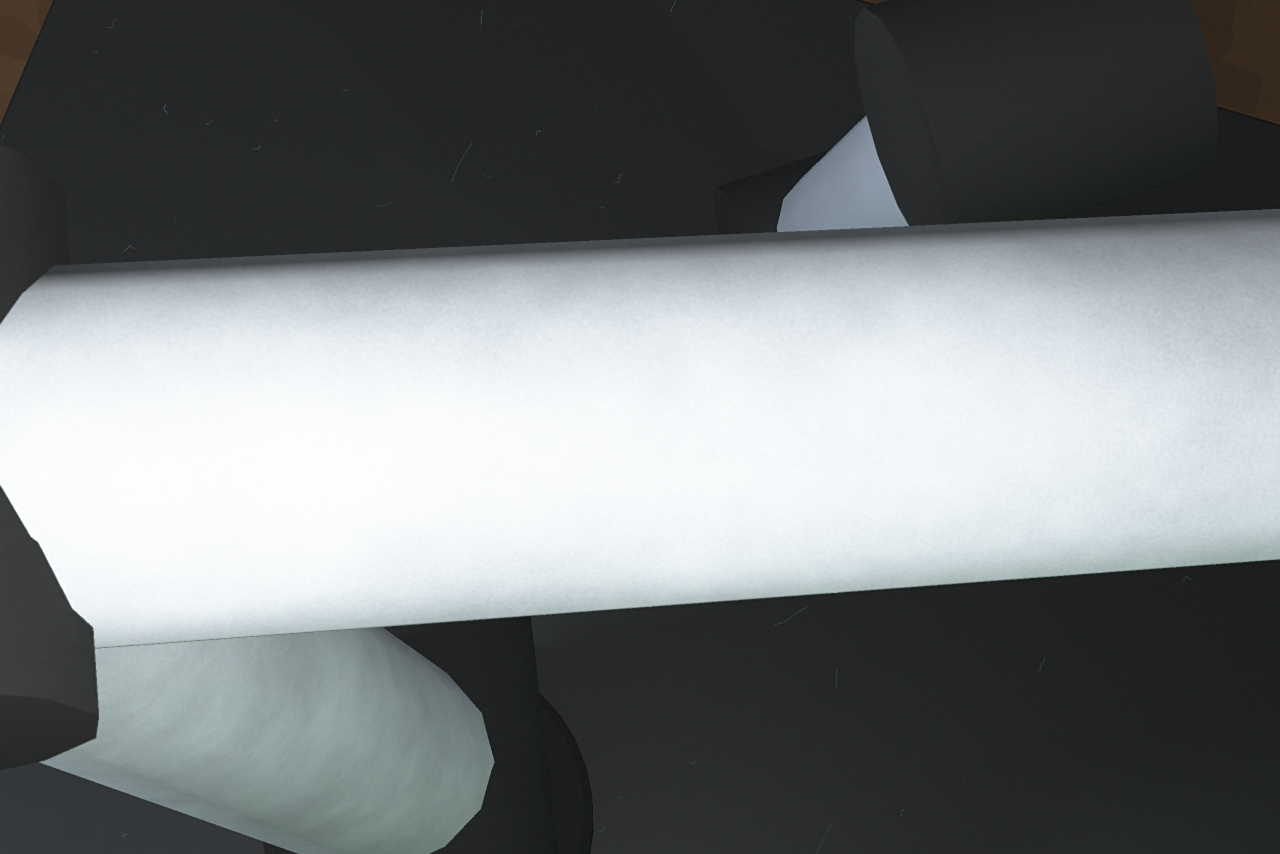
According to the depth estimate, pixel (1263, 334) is 58.4cm from the camera.
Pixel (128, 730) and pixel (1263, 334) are 30.2cm apart.
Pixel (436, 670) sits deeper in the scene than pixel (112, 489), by 43.5cm.
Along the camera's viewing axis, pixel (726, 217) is 113.5cm out.
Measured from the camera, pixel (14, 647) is 51.9cm away.
